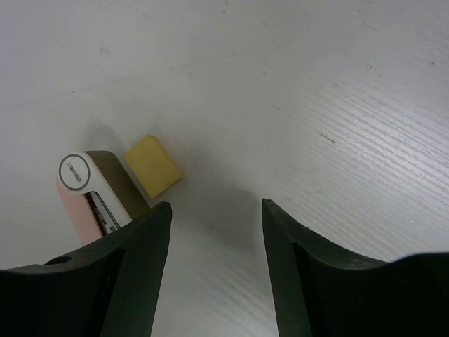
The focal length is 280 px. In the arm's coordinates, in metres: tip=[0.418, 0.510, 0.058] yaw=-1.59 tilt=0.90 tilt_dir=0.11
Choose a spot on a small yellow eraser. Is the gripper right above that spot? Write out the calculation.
Small yellow eraser: at (150, 161)
Where the gripper would land: (223, 202)
Gap right in the picture ≈ -0.042 m
Gap up in the picture ≈ 0.026 m
Picture right, in the arm's axes = (cos(yaw), sin(yaw)) = (cos(-1.59), sin(-1.59)) = (-0.019, -1.000)
Picture up, in the arm's axes = (-sin(yaw), cos(yaw)) = (1.000, -0.019)
Move = gap right * picture right + gap up * picture up = -0.042 * (-0.019, -1.000) + 0.026 * (1.000, -0.019) = (0.027, 0.042) m
Goal = tip + move = (0.418, 0.510) + (0.027, 0.042) = (0.445, 0.552) m
Length of the move = sqrt(0.027^2 + 0.042^2) = 0.050 m
Lined up (within 0.02 m)? 0.050 >= 0.02, so no
